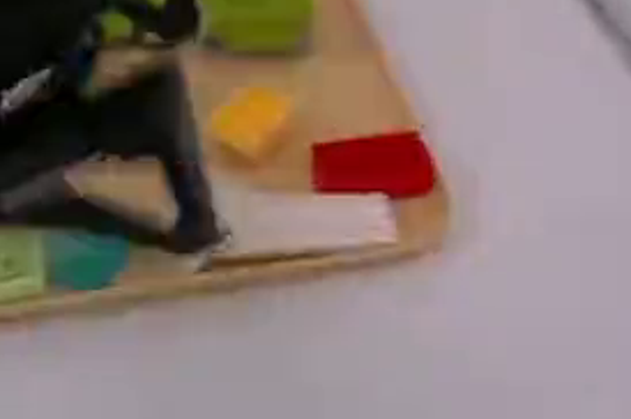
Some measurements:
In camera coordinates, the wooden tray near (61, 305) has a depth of 44.1 cm.
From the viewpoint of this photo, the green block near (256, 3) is 60.4 cm away.
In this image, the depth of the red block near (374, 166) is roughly 49.9 cm.
